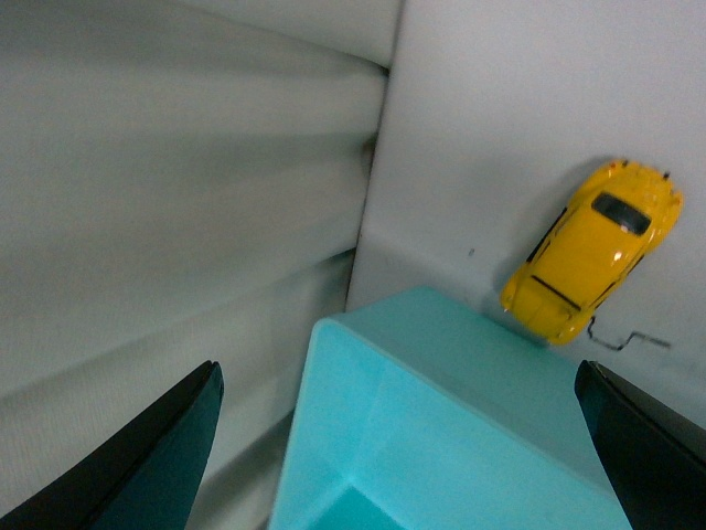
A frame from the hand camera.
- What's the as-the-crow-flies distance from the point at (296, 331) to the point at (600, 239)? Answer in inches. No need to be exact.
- Roughly 8 in.
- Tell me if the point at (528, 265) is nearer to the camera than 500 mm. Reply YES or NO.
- YES.
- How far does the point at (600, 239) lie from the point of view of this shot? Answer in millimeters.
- It's 204 mm away.
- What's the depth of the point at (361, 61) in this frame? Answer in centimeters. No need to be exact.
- Approximately 26 cm.
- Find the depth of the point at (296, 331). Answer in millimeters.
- Roughly 309 mm.
